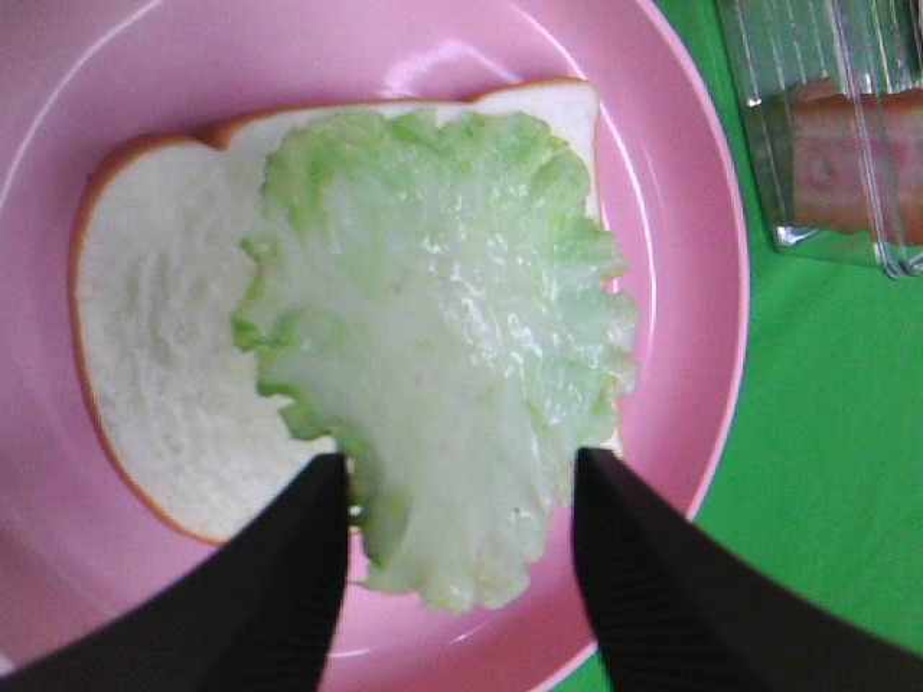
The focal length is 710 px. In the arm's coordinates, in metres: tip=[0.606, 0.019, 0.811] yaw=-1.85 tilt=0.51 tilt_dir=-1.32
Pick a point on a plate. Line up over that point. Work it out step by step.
Plate: at (97, 72)
Going straight down, the gripper lands at: (335, 409)
Offset right in the image ≈ -0.051 m
Offset up in the image ≈ 0.077 m
Image right, in the arm's axes = (cos(yaw), sin(yaw)) = (cos(-1.85), sin(-1.85)) = (-0.276, -0.961)
Image up, in the arm's axes = (-sin(yaw), cos(yaw)) = (0.961, -0.276)
Move = offset right × image right + offset up × image up = -0.051 × (-0.276, -0.961) + 0.077 × (0.961, -0.276) = (0.088, 0.028) m
New position = tip + move = (0.606, 0.019) + (0.088, 0.028) = (0.694, 0.047) m
Length of the move = √(0.088² + 0.028²) = 0.092 m
Lined up to begin with (within 0.02 m)? 0.092 ≥ 0.02, so no
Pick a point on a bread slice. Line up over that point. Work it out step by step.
Bread slice: at (162, 273)
Going straight down, the gripper lands at: (335, 409)
Offset right in the image ≈ -0.041 m
Offset up in the image ≈ 0.036 m
Image right, in the arm's axes = (cos(yaw), sin(yaw)) = (cos(-1.85), sin(-1.85)) = (-0.276, -0.961)
Image up, in the arm's axes = (-sin(yaw), cos(yaw)) = (0.961, -0.276)
Move = offset right × image right + offset up × image up = -0.041 × (-0.276, -0.961) + 0.036 × (0.961, -0.276) = (0.046, 0.029) m
New position = tip + move = (0.606, 0.019) + (0.046, 0.029) = (0.652, 0.048) m
Length of the move = √(0.046² + 0.029²) = 0.054 m
Lined up to begin with (within 0.02 m)? 0.054 ≥ 0.02, so no
